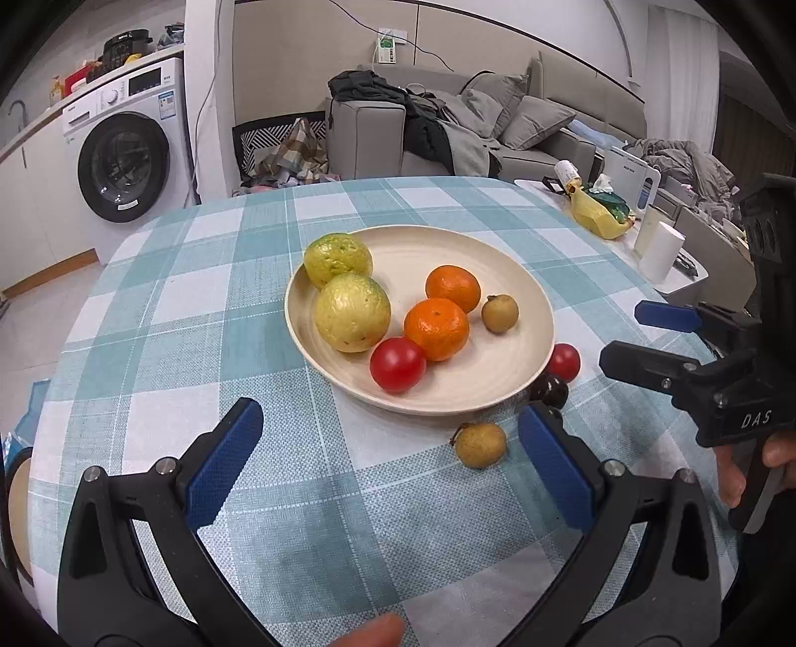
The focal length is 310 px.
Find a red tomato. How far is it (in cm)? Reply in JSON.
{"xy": [396, 360], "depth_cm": 18.8}
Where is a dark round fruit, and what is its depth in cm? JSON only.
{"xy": [548, 387], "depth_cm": 18.8}
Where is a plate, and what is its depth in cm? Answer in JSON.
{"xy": [493, 367], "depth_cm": 22.1}
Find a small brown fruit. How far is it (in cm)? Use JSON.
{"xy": [479, 443], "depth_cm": 15.6}
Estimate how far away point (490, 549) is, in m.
0.128
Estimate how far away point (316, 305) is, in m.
0.209
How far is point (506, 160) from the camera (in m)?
1.223
